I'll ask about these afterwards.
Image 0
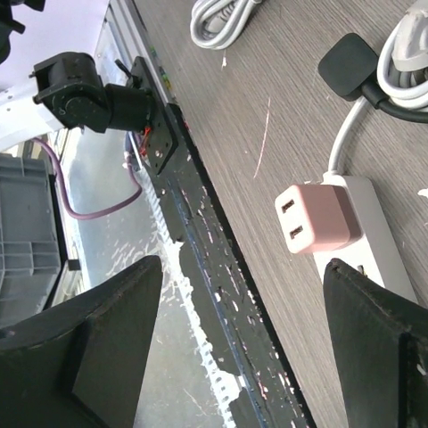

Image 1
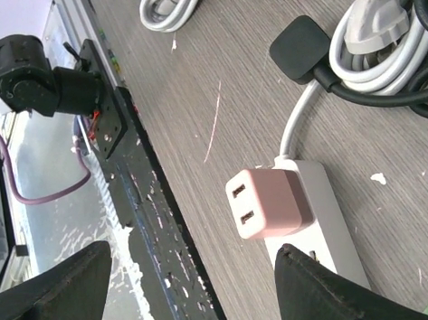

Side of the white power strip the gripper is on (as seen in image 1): left
